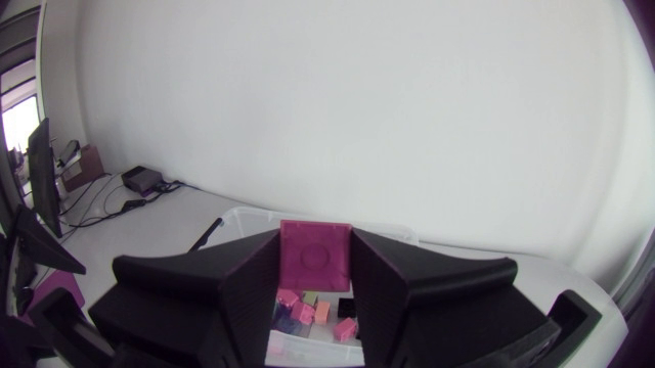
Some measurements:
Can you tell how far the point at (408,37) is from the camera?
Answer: Approximately 35.5 cm.
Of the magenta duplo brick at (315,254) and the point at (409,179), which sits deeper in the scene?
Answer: The point at (409,179).
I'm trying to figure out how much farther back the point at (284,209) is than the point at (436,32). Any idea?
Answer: Approximately 31.6 cm.
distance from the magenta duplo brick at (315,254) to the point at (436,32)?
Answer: Approximately 43.2 cm.
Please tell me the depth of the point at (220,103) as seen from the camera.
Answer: Approximately 58.2 cm.
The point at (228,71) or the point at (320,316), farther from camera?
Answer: The point at (228,71).
